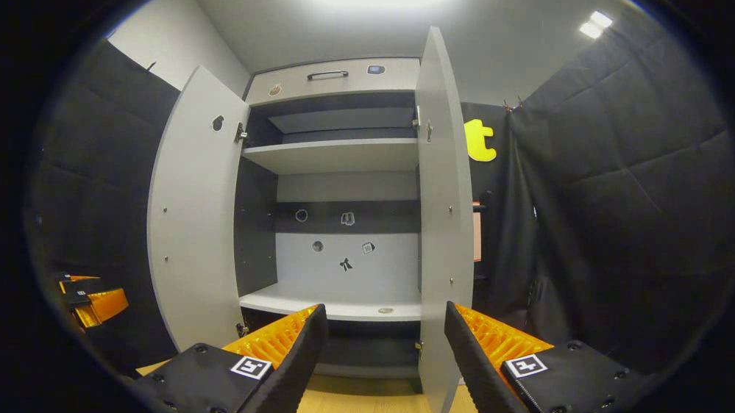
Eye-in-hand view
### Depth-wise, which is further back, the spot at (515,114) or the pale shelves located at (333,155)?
The spot at (515,114) is the farther one.

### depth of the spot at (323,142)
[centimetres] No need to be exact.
I'd say 56 centimetres.

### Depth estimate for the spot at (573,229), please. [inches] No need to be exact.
Around 27 inches.

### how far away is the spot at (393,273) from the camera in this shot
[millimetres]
Close to 767 millimetres.

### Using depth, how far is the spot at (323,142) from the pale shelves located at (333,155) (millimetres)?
I'd say 78 millimetres.

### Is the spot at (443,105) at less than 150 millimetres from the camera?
no

